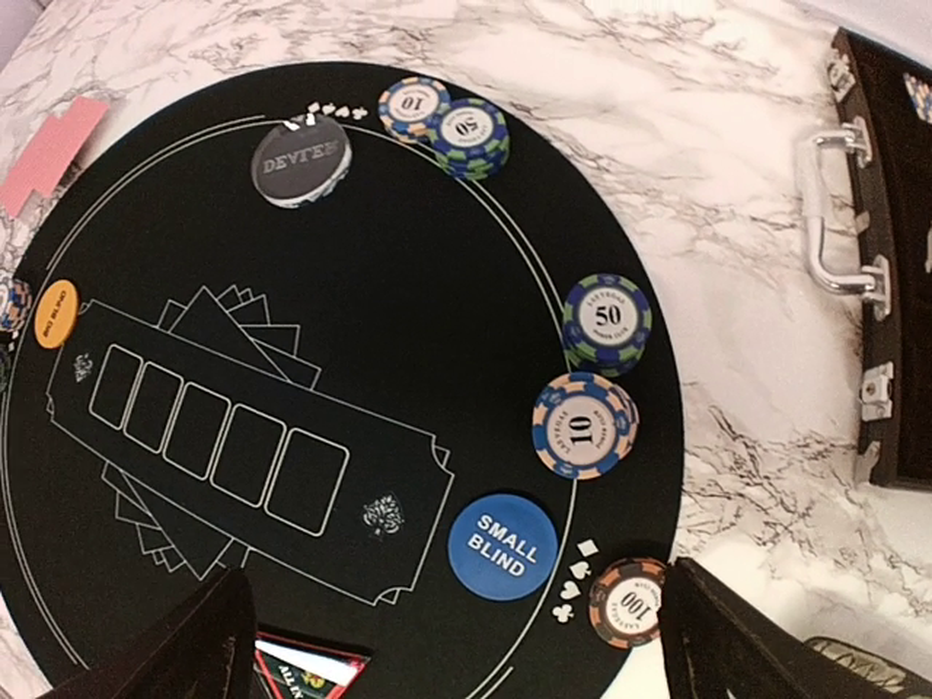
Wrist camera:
<question>Would a robot be mistaken if it reported that the blue button at pixel (x=503, y=538) appears left of the orange BIG BLIND button at pixel (x=56, y=313) in the camera image?</question>
<answer>yes</answer>
<question>If a robot asked for the item further left, in the camera's view, chose wrongly, which did it take, the orange BIG BLIND button at pixel (x=56, y=313) or the blue button at pixel (x=503, y=538)?</question>
<answer>the blue button</answer>
